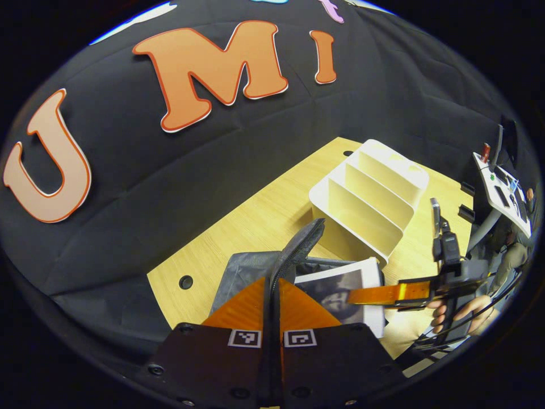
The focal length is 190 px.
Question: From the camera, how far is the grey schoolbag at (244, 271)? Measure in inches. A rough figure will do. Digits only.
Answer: 17

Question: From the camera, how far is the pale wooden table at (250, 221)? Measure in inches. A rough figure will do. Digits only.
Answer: 24

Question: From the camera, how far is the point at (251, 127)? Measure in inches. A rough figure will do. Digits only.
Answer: 19

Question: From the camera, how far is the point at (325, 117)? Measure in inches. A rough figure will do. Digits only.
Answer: 27

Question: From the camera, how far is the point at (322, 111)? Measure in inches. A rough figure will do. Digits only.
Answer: 26

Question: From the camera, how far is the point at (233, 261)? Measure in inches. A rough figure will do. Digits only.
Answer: 18

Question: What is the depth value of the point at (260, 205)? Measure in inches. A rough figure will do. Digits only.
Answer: 26

